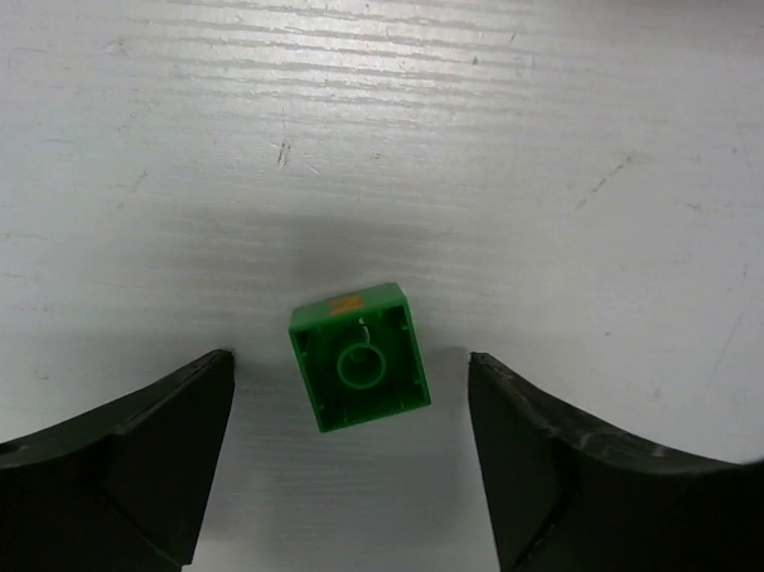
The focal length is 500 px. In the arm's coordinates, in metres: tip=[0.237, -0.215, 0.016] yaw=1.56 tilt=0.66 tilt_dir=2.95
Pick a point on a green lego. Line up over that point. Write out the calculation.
Green lego: at (354, 343)
Where the gripper would land: (348, 362)
Offset right in the picture ~ 0.001 m
Offset up in the picture ~ 0.011 m
Picture right, in the arm's axes = (cos(yaw), sin(yaw)) = (cos(1.56), sin(1.56)) = (0.011, 1.000)
Picture up, in the arm's axes = (-sin(yaw), cos(yaw)) = (-1.000, 0.011)
Move = offset right * picture right + offset up * picture up = 0.001 * (0.011, 1.000) + 0.011 * (-1.000, 0.011) = (-0.011, 0.001) m
New position = tip + move = (0.237, -0.215) + (-0.011, 0.001) = (0.226, -0.214) m
Length of the move = sqrt((-0.011)**2 + 0.001**2) = 0.011 m
Already lined up (within 0.02 m)? 0.011 < 0.02, so yes
